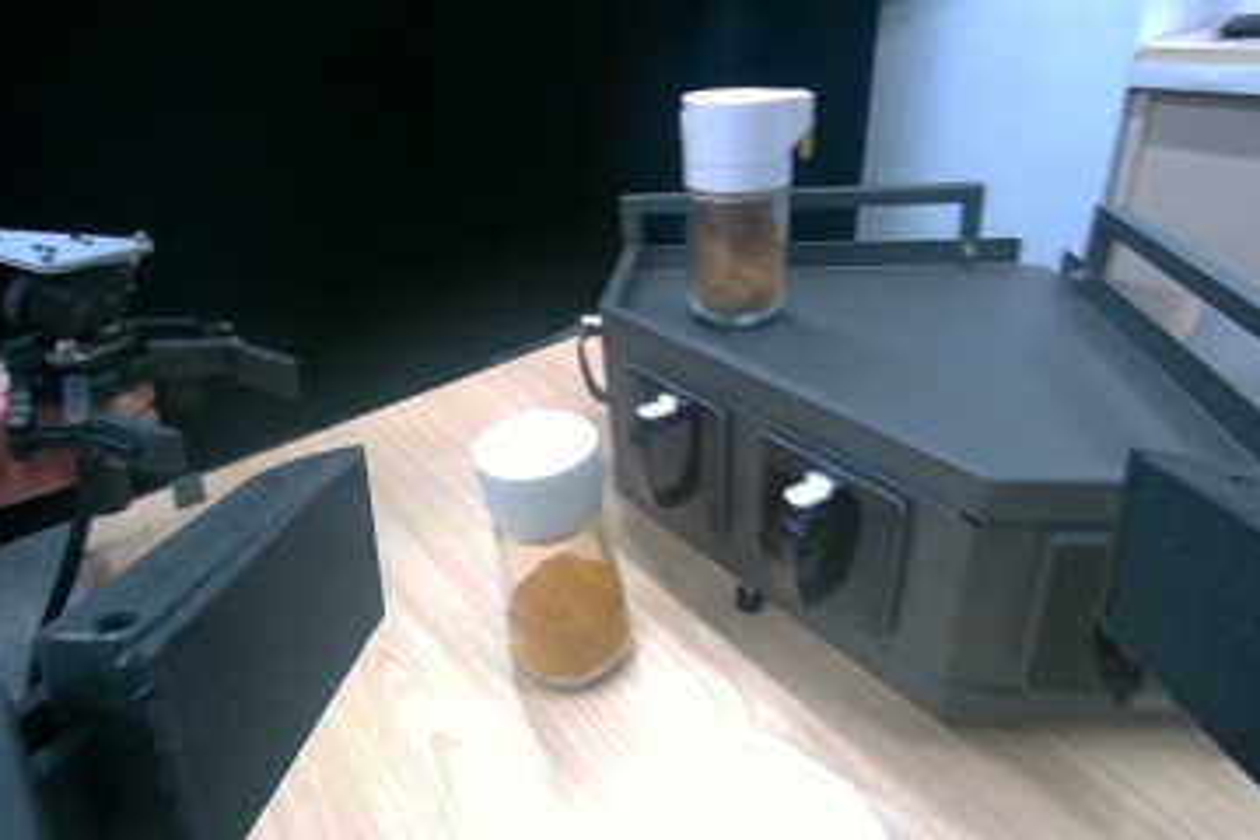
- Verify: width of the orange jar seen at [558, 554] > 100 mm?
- nope
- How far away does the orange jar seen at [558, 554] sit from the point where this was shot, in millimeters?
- 362 mm
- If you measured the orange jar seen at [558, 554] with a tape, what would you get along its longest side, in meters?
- 0.141 m
